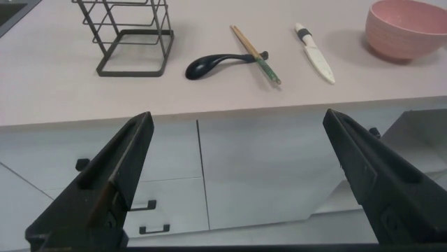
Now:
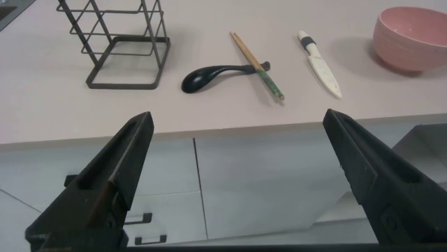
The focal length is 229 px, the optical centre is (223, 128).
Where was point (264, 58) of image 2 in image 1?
[262, 49]
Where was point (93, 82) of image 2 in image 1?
[103, 70]
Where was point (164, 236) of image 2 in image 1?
[167, 226]
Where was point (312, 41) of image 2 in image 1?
[308, 33]
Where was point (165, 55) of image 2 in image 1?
[169, 46]
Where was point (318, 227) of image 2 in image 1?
[318, 218]
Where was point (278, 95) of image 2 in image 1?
[275, 80]
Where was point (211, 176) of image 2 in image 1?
[213, 161]
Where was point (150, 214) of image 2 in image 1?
[154, 201]
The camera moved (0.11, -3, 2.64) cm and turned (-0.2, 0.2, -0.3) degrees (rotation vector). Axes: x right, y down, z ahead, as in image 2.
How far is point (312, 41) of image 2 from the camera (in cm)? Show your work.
In image 1: (308, 33)
Lens distortion: small
Without the rotation = (308, 33) rotated by (0.2, -0.2, 0.3) degrees = (308, 33)
Shift in y = 33 - 41 = -8 px, too small to triangulate
Depth by eye ≈ 47.6 cm
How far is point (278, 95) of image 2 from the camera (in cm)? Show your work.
In image 1: (275, 80)
Lens distortion: small
Without the rotation = (275, 80) rotated by (0.2, -0.2, 0.3) degrees = (274, 79)
Shift in y = 79 - 95 = -16 px
Pixels from centre = 79 - 128 = -49 px
Depth = (focal length * move down - pixels from centre * move ahead) / shift = (229 * (-3) - (-49) * 2.64) / (-16) = (-687 - (-129.36)) / (-16) = -557.64 / (-16) = 34.9 cm
